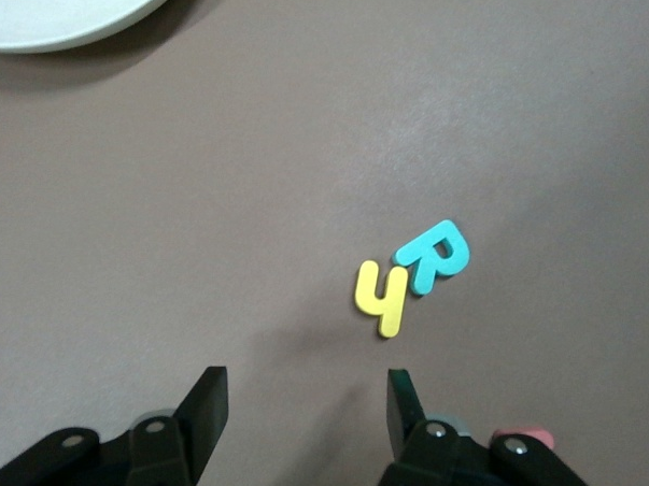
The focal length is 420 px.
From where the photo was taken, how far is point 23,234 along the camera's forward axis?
202 millimetres

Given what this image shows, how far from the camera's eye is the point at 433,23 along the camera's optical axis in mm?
225

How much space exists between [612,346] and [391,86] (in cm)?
17.4

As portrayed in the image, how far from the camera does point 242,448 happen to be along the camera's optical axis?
19.3cm

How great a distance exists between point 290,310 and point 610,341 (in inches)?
6.36

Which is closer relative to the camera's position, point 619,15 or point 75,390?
point 75,390

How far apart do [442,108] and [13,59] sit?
0.221 meters

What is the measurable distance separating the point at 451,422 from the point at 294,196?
0.133m

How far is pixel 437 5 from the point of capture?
226 millimetres

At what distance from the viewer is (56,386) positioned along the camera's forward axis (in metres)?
0.194

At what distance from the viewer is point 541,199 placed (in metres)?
0.214

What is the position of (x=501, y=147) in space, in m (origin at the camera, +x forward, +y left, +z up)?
(0.217, -0.093, 0.050)

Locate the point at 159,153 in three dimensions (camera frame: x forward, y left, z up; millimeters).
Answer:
(210, 82, 45)

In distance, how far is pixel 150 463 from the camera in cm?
9.2

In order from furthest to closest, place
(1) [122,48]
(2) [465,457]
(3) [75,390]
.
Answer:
(1) [122,48]
(3) [75,390]
(2) [465,457]

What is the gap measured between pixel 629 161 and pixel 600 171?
0.058 feet

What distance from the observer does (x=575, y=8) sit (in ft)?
0.751

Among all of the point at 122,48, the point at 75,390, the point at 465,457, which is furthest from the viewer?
the point at 122,48

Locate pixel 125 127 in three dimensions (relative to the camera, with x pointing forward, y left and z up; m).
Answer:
(0.211, 0.100, 0.058)

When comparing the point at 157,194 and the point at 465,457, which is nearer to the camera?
the point at 465,457

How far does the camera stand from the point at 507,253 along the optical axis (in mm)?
210

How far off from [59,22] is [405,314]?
8.93 inches
